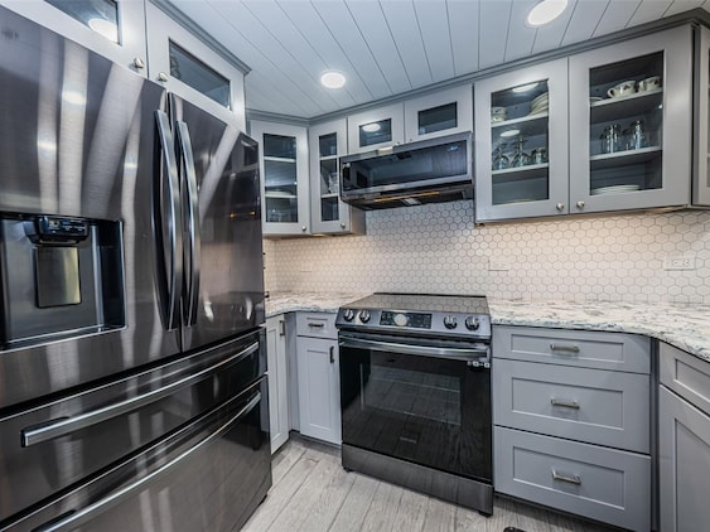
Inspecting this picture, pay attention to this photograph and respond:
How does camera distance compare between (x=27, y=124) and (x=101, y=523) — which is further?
(x=101, y=523)

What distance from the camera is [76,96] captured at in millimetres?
830

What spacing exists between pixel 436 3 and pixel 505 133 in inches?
32.9

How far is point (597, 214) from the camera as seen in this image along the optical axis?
173cm

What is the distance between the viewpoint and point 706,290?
171 cm

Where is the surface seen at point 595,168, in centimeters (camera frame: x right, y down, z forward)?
(131, -53, 170)

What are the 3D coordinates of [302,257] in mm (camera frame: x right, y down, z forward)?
(-481, -73, 2788)

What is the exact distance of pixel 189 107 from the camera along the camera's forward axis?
1168 millimetres

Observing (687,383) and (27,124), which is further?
(687,383)

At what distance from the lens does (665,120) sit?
1.53m

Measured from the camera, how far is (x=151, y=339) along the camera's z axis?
103cm

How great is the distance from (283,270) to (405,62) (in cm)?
189

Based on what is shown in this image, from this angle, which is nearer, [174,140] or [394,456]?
[174,140]

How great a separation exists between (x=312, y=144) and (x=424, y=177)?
38.9 inches

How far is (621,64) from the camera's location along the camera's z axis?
64.0 inches

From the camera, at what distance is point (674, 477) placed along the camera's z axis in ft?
3.83

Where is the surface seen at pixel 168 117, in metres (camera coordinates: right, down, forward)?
(-0.66, -0.52, 1.08)

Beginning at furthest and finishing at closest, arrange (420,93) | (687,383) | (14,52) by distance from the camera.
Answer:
(420,93)
(687,383)
(14,52)

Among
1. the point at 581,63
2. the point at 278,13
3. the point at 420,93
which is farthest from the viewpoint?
the point at 420,93

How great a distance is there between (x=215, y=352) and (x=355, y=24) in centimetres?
161

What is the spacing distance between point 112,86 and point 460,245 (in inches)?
79.8

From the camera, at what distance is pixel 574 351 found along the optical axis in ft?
4.58

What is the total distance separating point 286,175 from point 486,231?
1.53 meters
